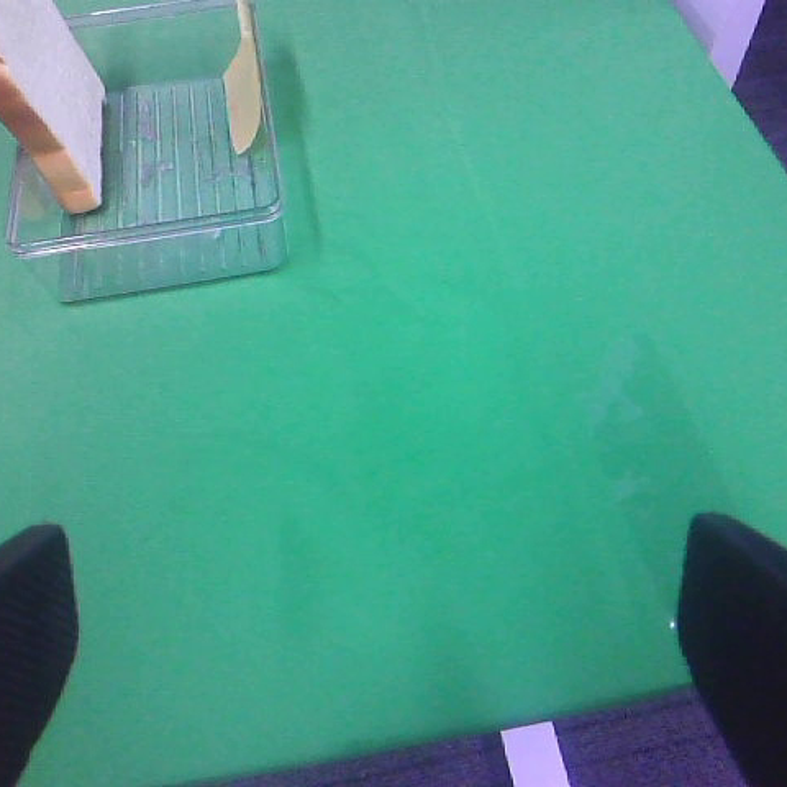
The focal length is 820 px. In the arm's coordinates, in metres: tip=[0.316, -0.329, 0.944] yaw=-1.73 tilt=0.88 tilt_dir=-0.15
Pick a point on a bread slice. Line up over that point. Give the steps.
Bread slice: at (13, 48)
Going straight down, the gripper lands at: (368, 728)
Offset right in the image ≈ -0.165 m
Offset up in the image ≈ 0.292 m
Image right, in the arm's axes = (cos(yaw), sin(yaw)) = (cos(-1.73), sin(-1.73)) = (-0.159, -0.987)
Image up, in the arm's axes = (-sin(yaw), cos(yaw)) = (0.987, -0.159)
Move = offset right × image right + offset up × image up = -0.165 × (-0.159, -0.987) + 0.292 × (0.987, -0.159) = (0.314, 0.116) m
Target = tip + move = (0.316, -0.329) + (0.314, 0.116) = (0.630, -0.213) m
Distance to move = √(0.314² + 0.116²) = 0.335 m
Lined up already (within 0.02 m)? 0.335 ≥ 0.02, so no
